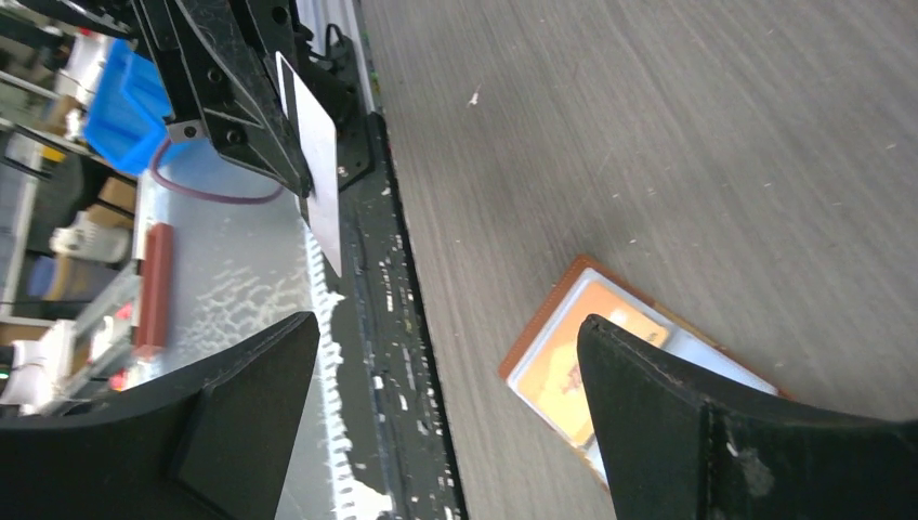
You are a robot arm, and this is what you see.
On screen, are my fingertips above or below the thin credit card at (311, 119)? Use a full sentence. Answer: In the photo, the fingertips are below the thin credit card at (311, 119).
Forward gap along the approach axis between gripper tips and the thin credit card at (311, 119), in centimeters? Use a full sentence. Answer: In the pointing direction, the distance still to close between the jaws and the thin credit card at (311, 119) is 7.4 cm.
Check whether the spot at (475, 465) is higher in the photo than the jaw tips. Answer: No.
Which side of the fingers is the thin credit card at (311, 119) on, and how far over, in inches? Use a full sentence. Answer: Taken left-right from the claw, the thin credit card at (311, 119) is located 2.0 in to the left.
